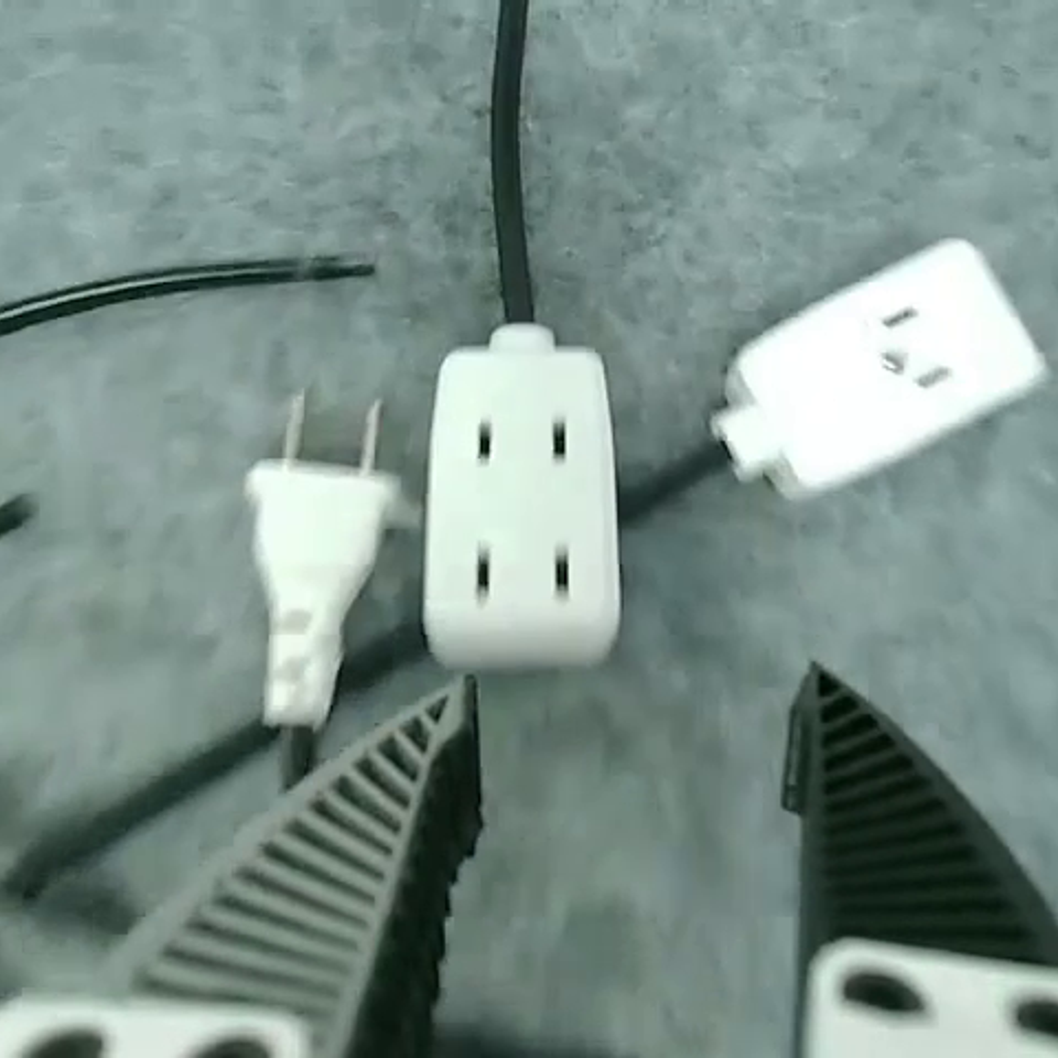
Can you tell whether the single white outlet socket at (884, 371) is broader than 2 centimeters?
yes
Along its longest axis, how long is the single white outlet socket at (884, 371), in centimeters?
5.8 centimeters
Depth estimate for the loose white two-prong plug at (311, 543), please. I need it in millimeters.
157 millimeters
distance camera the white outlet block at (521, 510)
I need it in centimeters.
15.5 centimeters
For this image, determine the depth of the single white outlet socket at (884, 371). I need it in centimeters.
17.7 centimeters
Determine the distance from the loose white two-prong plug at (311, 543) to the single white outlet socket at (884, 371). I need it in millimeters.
103 millimeters
